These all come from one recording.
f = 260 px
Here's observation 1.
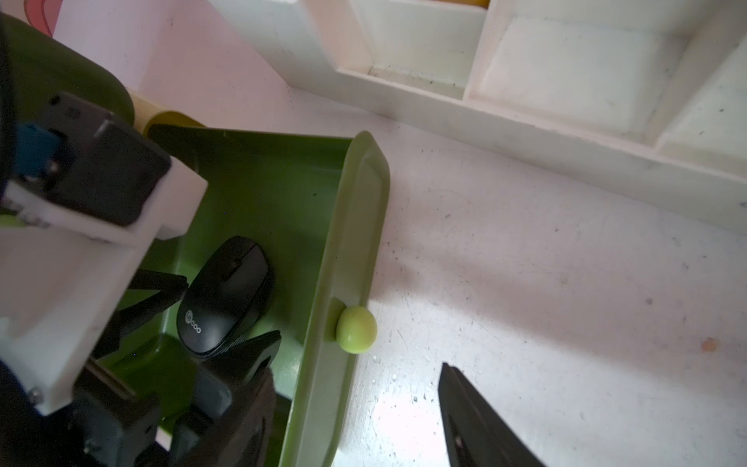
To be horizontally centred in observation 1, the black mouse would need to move right.
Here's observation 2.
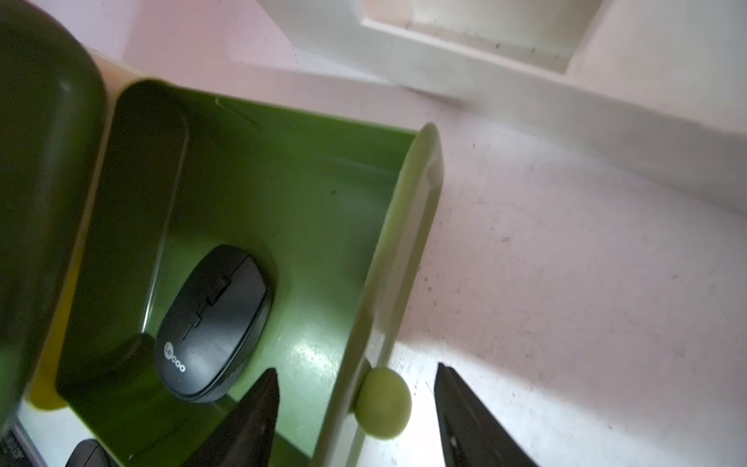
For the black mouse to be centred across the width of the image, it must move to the right.
